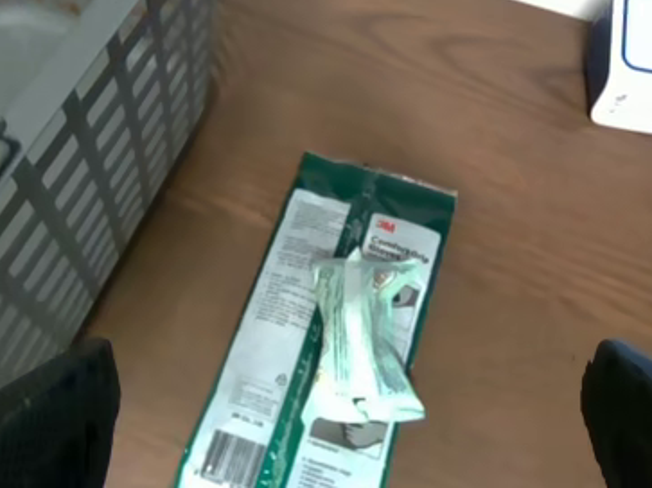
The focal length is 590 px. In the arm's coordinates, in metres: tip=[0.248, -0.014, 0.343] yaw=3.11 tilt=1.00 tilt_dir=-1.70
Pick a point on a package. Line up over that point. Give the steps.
Package: at (264, 445)
Where the gripper would land: (265, 477)
Error right in the image ≈ -0.003 m
Error up in the image ≈ 0.018 m
Image right, in the arm's axes = (cos(yaw), sin(yaw)) = (cos(3.11), sin(3.11)) = (-1.000, 0.032)
Image up, in the arm's axes = (-sin(yaw), cos(yaw)) = (-0.032, -1.000)
Move = error right × image right + error up × image up = -0.003 × (-1.000, 0.032) + 0.018 × (-0.032, -1.000) = (0.002, -0.018) m
Target = tip + move = (0.248, -0.014) + (0.002, -0.018) = (0.250, -0.032) m
Distance to move = √(0.002² + (-0.018)²) = 0.018 m
Lined up before moving (within 0.02 m)? 0.018 < 0.02, so yes
